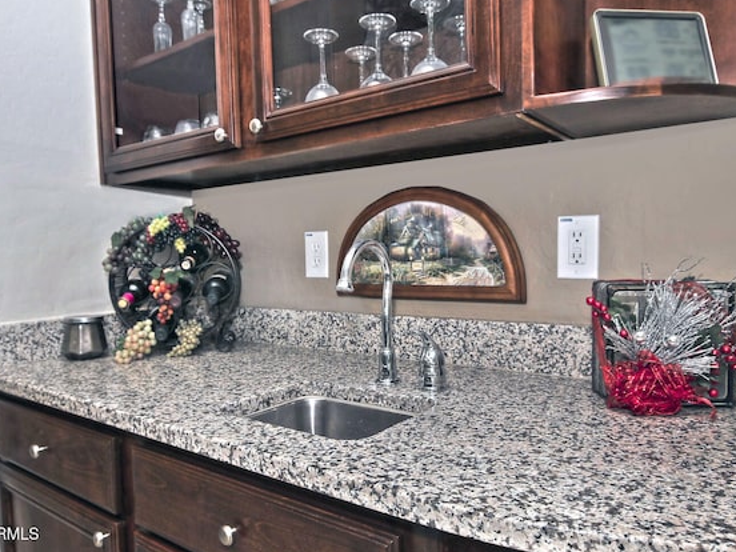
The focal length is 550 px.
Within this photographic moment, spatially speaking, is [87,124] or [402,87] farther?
[87,124]

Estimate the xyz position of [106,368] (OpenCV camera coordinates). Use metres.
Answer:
(-0.60, 0.21, 1.26)

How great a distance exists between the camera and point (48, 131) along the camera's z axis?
1.42 meters

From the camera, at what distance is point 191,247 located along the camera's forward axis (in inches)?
58.1

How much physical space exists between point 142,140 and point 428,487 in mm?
1239

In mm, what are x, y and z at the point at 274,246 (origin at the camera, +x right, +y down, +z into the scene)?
(-262, -84, 1540)

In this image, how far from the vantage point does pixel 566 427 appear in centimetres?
76

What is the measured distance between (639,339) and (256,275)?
3.50ft

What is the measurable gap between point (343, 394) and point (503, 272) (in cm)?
40

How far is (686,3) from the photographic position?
93 cm

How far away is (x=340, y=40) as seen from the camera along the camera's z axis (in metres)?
1.09

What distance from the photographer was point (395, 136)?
99 cm

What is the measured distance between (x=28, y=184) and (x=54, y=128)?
0.54 ft

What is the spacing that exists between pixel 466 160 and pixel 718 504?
2.66 ft

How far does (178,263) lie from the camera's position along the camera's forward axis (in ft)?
4.84

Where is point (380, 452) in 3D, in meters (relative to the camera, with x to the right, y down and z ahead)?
(0.02, 0.22, 0.69)

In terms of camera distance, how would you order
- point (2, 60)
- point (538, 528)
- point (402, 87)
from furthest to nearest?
point (2, 60)
point (402, 87)
point (538, 528)

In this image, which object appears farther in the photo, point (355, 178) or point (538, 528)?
point (355, 178)

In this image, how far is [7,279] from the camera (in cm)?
135

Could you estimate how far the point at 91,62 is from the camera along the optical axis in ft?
4.94

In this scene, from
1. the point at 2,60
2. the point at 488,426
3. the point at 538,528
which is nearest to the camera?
the point at 538,528

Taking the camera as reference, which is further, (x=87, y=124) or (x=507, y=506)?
(x=87, y=124)

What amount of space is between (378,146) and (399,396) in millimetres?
490
